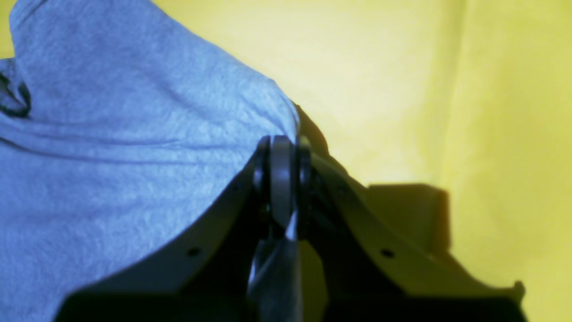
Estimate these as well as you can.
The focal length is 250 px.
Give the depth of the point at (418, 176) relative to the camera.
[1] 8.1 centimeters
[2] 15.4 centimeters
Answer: [2] 15.4 centimeters
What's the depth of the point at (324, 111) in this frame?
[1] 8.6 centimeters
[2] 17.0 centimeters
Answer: [2] 17.0 centimeters
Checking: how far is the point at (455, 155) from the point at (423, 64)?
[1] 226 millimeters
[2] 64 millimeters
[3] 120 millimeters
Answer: [2] 64 millimeters
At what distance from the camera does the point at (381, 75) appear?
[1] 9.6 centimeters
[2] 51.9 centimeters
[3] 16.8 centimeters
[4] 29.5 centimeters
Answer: [3] 16.8 centimeters
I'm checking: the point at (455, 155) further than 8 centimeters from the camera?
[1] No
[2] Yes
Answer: [2] Yes
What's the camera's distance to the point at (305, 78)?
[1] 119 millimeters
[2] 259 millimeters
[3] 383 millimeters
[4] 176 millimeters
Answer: [4] 176 millimeters
